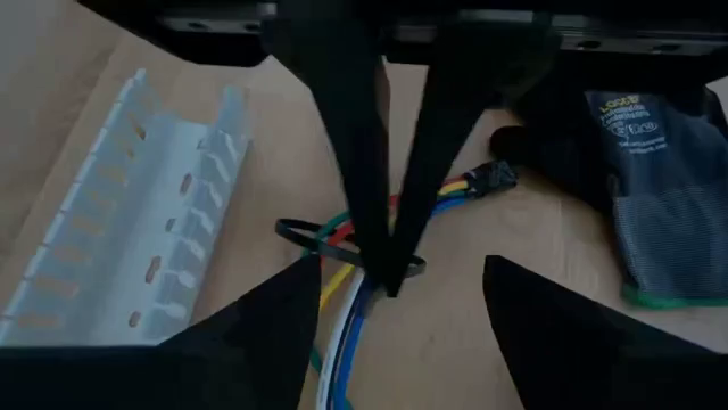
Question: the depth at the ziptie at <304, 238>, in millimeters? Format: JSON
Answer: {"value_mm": 203}

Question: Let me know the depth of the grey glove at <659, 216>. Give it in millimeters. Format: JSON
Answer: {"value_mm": 229}

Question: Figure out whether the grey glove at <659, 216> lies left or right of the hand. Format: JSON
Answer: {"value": "right"}

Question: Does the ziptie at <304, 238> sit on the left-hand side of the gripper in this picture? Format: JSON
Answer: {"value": true}

